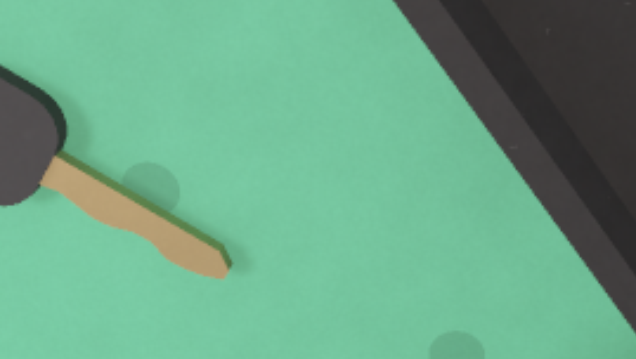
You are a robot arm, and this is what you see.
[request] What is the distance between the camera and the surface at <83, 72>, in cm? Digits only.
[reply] 14.7
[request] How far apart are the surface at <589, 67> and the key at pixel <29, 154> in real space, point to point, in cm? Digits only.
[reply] 8.5
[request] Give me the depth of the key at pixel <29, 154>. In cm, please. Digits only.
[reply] 15.0
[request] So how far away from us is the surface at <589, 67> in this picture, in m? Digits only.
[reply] 0.130
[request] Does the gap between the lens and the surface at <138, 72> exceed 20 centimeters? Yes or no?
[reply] No
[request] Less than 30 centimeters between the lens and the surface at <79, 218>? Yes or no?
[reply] Yes
